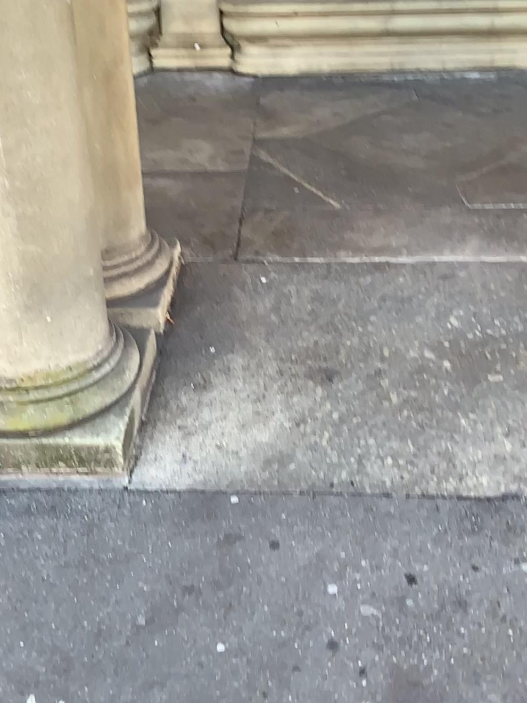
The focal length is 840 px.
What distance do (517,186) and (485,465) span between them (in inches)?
81.2

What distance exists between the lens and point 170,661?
5.91 ft

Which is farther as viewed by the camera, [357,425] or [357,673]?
[357,425]

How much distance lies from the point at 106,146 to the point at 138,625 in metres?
1.27

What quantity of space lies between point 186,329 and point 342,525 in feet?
3.31

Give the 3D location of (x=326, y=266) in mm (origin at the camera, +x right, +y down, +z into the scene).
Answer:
(239, -328, 3234)

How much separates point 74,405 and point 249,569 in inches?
25.1

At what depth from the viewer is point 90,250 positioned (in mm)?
2161

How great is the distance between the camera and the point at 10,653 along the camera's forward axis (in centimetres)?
182

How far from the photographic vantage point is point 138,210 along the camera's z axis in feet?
9.25

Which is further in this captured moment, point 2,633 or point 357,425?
point 357,425

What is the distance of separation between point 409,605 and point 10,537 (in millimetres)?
958

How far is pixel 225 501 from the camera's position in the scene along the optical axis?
217 cm

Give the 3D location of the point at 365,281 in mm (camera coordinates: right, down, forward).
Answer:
(378, -258, 3124)

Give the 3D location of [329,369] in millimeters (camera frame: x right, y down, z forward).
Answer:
(206, 56, 2650)

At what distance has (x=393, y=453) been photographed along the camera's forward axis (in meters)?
2.32

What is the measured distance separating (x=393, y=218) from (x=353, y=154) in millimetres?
875

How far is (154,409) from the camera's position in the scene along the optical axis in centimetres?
248

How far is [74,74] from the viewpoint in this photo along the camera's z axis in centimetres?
195

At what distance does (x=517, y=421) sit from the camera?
7.99 feet
